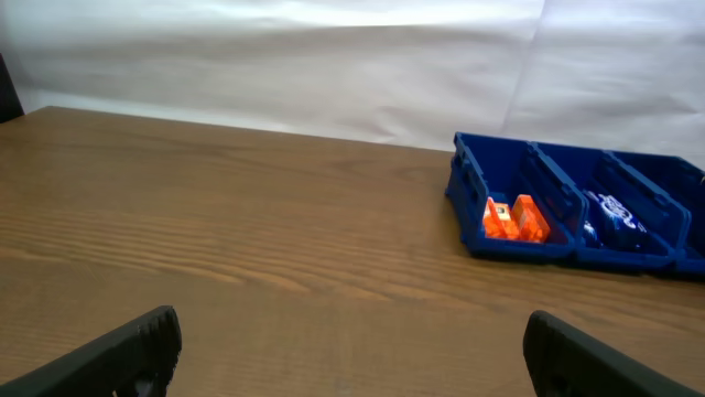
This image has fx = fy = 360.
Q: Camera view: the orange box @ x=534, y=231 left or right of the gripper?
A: Right
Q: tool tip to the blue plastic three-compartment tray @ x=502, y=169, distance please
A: 43.7 centimetres
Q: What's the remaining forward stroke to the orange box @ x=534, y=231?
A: 25.8 centimetres
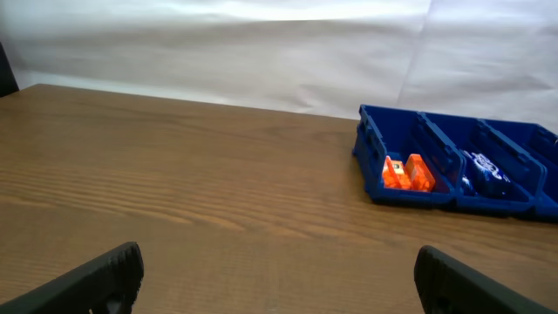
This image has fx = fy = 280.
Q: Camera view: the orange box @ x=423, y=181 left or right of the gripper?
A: Right
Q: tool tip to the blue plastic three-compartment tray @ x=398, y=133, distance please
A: 43.7 centimetres
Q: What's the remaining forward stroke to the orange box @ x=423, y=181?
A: 25.8 centimetres
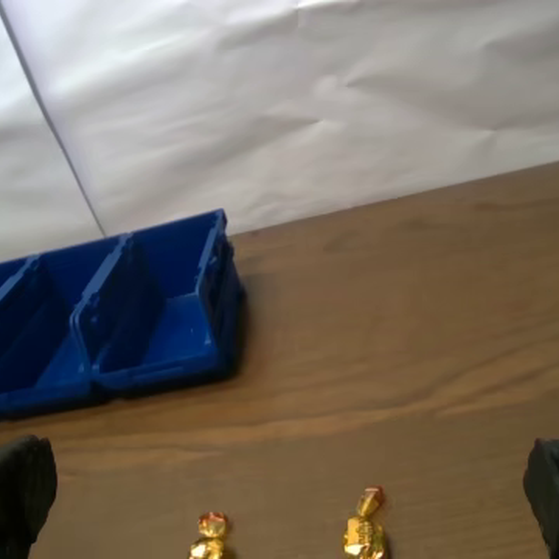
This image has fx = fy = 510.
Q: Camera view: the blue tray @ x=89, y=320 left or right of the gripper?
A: Left
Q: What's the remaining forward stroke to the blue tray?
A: 24.4 centimetres
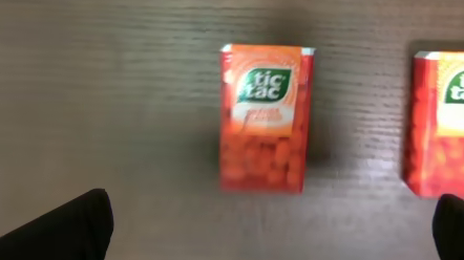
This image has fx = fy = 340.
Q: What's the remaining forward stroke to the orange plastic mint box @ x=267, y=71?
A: 5.3 centimetres
